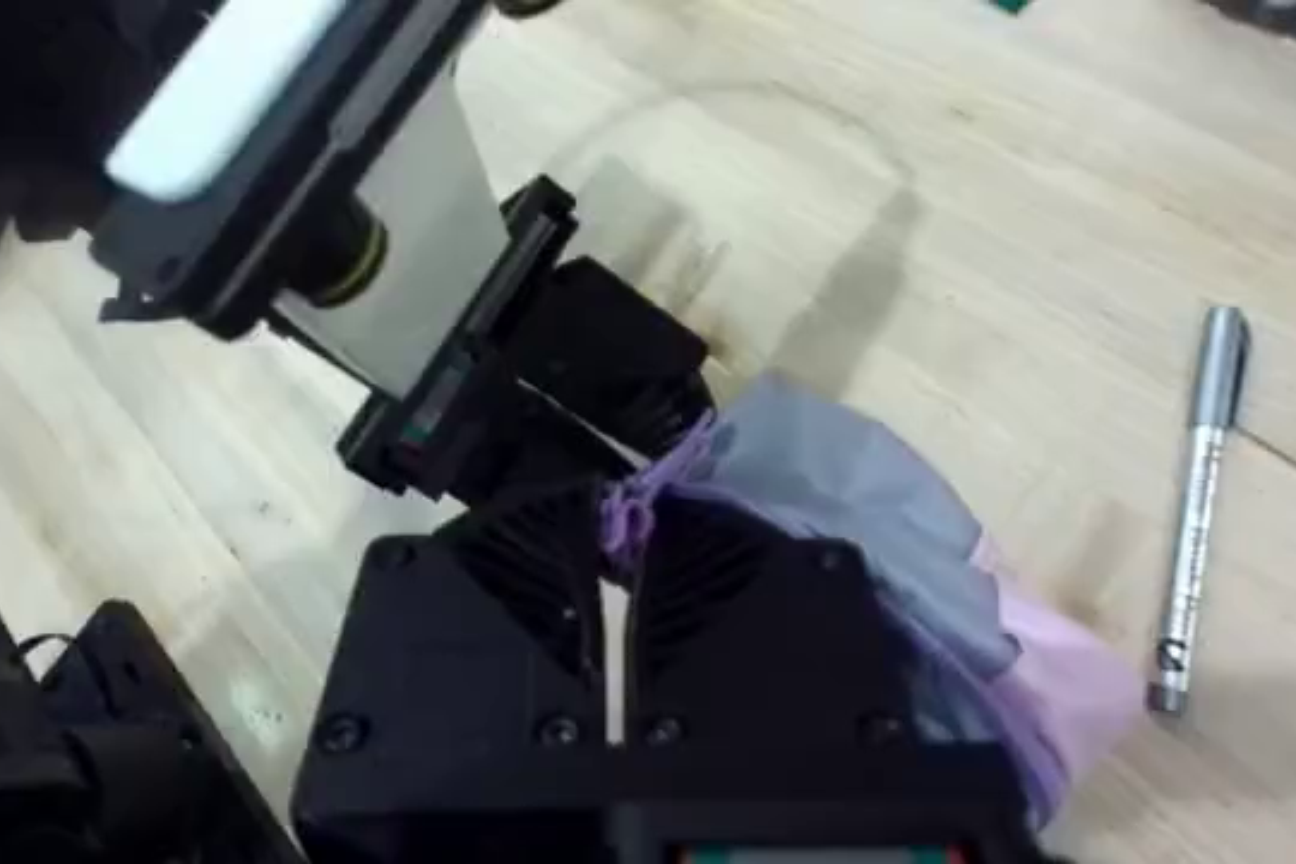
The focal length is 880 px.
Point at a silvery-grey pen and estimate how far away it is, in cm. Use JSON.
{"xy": [1196, 502], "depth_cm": 30.2}
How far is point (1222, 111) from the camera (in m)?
0.335
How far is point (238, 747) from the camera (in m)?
0.421
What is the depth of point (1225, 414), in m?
0.302
